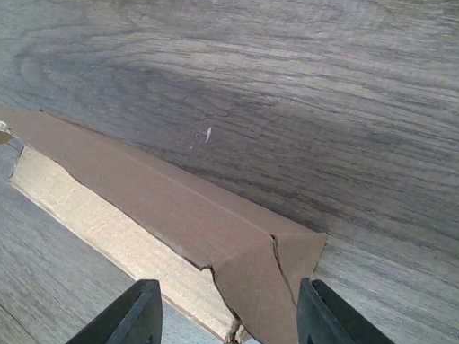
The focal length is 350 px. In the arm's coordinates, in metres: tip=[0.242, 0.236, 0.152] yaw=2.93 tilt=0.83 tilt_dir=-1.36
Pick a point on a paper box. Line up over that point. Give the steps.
Paper box: at (228, 260)
Going straight down, the gripper lands at: (243, 299)
Offset right in the image ≈ -0.004 m
Offset up in the image ≈ 0.011 m
Image right, in the arm's axes = (cos(yaw), sin(yaw)) = (cos(2.93), sin(2.93)) = (-0.978, 0.210)
Image up, in the arm's axes = (-sin(yaw), cos(yaw)) = (-0.210, -0.978)
Move = offset right × image right + offset up × image up = -0.004 × (-0.978, 0.210) + 0.011 × (-0.210, -0.978) = (0.002, -0.012) m
Target = tip + move = (0.242, 0.236) + (0.002, -0.012) = (0.244, 0.224) m
Length of the move = √(0.002² + (-0.012)²) = 0.012 m
Lined up already (within 0.02 m)? 0.012 < 0.02, so yes
